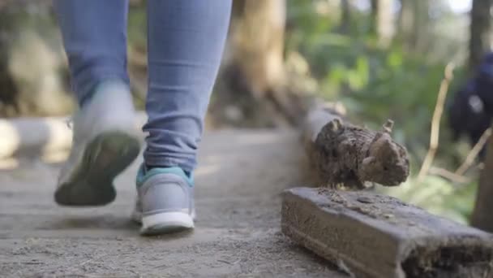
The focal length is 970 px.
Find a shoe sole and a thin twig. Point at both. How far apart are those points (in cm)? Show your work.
Shoe sole: at (99, 170), depth: about 133.2 cm
Thin twig: at (436, 121), depth: about 208.2 cm
Gap across the image: about 61.7 cm
Depth gap = 208.2 - 133.2 = 75.0 cm
Distance = sqrt(gap across the image^2 + depth gap^2) = sqrt(61.7^2 + 75.0^2) = 97.1 cm
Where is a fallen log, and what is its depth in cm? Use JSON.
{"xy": [352, 152], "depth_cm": 132.1}
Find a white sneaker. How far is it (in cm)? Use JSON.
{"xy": [100, 147], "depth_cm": 128.2}
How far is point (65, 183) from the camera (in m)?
1.361
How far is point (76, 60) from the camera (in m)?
1.327
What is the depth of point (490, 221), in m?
1.685
